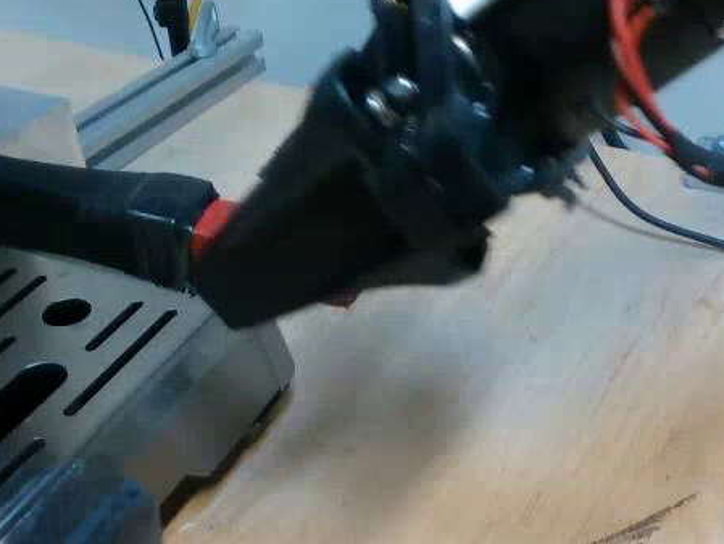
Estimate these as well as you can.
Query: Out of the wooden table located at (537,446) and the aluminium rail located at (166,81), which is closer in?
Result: The wooden table is closer to the camera.
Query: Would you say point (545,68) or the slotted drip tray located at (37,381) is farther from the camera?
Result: The more distant is the slotted drip tray located at (37,381).
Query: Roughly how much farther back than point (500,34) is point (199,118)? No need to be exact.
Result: Point (199,118) sits 18 inches further back.
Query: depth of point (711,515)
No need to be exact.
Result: About 15 inches.
